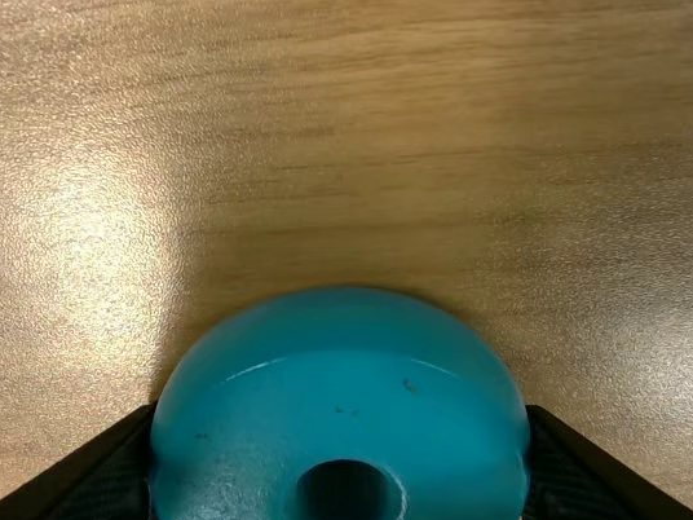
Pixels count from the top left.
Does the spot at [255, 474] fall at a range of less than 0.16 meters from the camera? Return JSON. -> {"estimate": true}
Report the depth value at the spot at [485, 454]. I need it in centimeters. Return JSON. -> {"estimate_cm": 7.8}
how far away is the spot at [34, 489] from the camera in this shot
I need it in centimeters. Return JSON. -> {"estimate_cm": 6.2}
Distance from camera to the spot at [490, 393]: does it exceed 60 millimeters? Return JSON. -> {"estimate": true}
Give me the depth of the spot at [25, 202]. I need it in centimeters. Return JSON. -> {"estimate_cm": 8.0}
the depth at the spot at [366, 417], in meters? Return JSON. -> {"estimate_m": 0.075}
